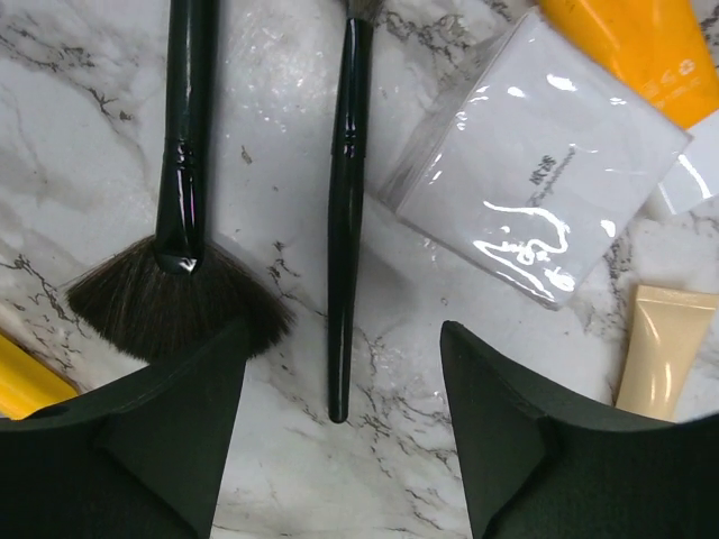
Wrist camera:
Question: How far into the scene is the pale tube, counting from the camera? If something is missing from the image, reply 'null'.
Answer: Roughly 0.169 m.

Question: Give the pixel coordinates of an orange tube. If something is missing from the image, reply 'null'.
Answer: (652,55)

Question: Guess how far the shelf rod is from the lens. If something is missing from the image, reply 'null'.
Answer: null

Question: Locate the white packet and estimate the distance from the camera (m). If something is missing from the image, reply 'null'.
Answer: (539,180), 0.112 m

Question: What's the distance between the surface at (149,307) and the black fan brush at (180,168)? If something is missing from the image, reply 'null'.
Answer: Roughly 0.050 m.

